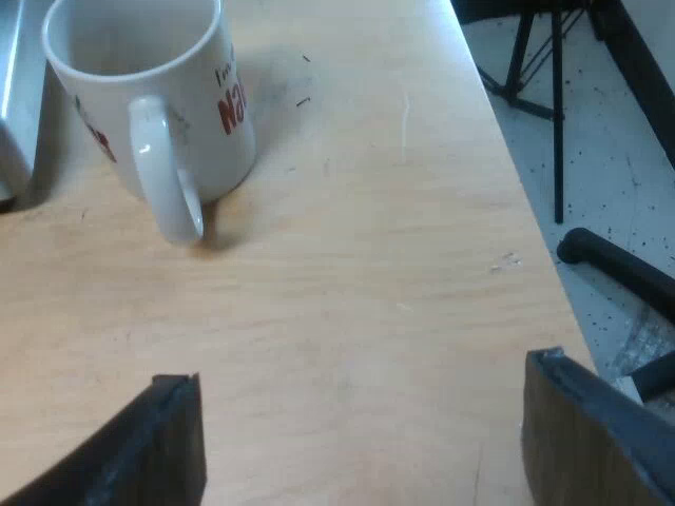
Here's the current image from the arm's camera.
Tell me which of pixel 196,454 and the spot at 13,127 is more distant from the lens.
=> spot at 13,127
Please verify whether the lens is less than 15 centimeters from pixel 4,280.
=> Nope.
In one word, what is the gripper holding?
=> Nothing
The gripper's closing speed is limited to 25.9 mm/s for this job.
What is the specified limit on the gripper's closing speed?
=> 25.9 mm/s
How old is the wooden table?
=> The photo cannot show that.
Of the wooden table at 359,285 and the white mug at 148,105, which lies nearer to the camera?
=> white mug
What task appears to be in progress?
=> Possibly reaching for the mug.
